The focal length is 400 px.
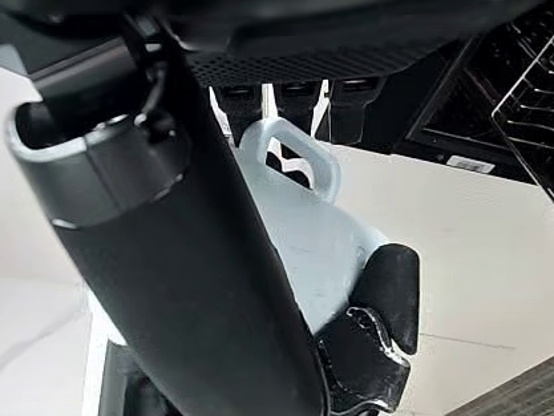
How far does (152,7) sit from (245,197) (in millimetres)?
38

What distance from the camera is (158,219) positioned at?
6.5 cm

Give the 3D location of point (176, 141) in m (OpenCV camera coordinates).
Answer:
(-0.016, -0.011, 0.062)

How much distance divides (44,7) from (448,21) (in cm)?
5.5

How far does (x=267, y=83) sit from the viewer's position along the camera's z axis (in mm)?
89

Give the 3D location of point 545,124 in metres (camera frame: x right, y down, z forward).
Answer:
(0.294, -0.093, 0.466)

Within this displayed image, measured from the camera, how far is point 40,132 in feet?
0.191

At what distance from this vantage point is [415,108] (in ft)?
1.480

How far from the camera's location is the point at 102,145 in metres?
0.056

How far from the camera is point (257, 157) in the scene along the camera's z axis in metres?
0.143

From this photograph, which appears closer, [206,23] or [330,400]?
[206,23]

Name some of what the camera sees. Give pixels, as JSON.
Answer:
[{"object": "mug", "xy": [304, 231]}]

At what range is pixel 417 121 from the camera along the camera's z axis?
46.3cm

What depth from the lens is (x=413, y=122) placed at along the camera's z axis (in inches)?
18.28

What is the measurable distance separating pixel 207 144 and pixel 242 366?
0.047 metres

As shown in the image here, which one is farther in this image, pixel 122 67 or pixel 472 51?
pixel 472 51

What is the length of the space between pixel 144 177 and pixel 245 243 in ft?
0.083

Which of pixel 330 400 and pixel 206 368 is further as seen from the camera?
pixel 330 400
